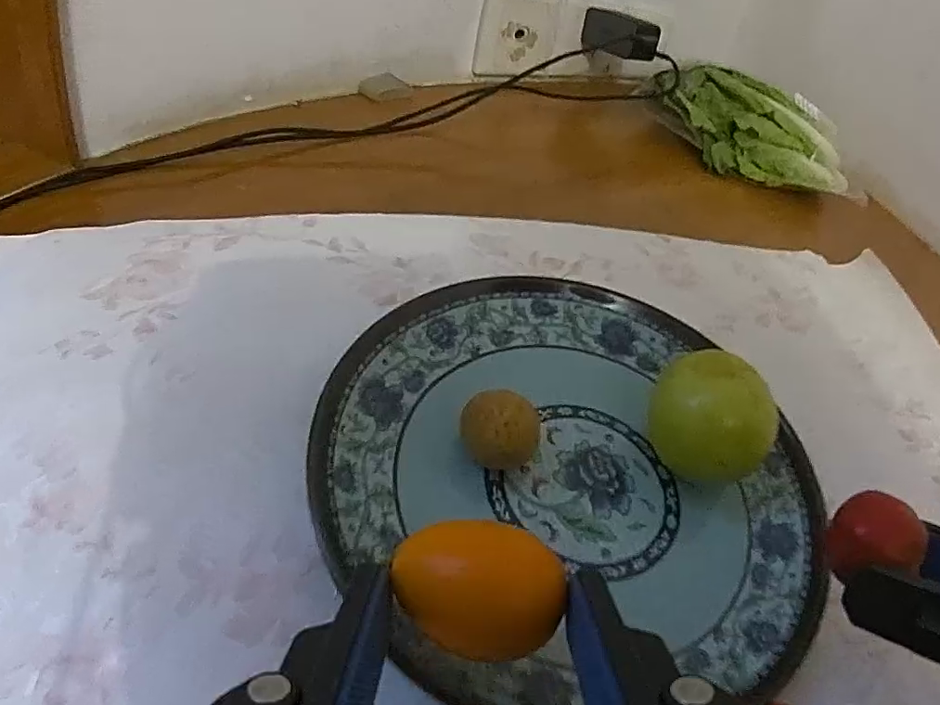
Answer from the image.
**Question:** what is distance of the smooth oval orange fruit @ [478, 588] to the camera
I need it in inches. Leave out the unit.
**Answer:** 4.3

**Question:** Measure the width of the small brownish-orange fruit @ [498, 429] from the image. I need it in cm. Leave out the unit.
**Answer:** 2.4

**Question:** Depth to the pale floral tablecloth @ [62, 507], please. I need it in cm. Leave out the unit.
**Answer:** 14.4

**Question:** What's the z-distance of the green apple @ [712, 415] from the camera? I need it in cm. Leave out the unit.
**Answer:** 16.4

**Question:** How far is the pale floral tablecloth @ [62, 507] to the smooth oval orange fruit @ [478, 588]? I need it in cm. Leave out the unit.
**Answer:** 13.5

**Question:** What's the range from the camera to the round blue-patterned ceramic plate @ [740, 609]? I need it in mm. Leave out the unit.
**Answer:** 160

